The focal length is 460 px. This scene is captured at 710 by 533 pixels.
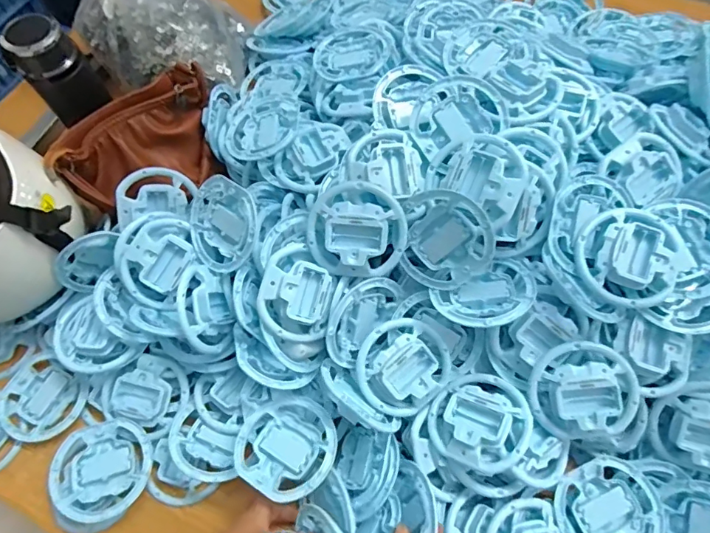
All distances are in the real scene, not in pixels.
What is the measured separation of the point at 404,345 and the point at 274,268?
0.161 m

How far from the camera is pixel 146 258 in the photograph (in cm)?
51.4

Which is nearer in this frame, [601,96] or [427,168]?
[427,168]

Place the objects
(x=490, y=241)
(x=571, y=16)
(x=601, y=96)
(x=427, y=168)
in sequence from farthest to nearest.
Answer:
(x=571, y=16), (x=601, y=96), (x=427, y=168), (x=490, y=241)

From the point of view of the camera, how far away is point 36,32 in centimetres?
51.7

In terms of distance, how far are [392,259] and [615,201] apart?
0.247 metres

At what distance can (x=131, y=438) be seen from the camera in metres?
0.527

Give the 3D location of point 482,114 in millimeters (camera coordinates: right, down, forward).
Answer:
(139, -165, 500)

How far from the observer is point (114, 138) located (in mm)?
565

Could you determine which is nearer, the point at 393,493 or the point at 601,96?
the point at 393,493

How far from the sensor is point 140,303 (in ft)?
1.718

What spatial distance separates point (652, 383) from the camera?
1.589 ft

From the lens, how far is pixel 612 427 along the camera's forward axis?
468mm

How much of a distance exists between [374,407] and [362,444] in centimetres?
5.1

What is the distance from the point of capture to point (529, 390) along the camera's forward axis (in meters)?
0.480

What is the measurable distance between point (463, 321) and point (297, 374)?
0.633 ft

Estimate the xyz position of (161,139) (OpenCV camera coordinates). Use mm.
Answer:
(-255, -166, 603)

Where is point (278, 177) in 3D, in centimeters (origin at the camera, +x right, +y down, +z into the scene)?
(-9.2, -10.7, 55.4)

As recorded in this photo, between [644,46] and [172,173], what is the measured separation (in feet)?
2.265

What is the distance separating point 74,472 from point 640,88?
80.3 cm

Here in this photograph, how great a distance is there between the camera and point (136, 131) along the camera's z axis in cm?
58.1

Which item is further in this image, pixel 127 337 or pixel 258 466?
pixel 127 337

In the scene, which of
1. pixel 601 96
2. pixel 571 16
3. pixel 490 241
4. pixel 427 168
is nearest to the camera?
pixel 490 241
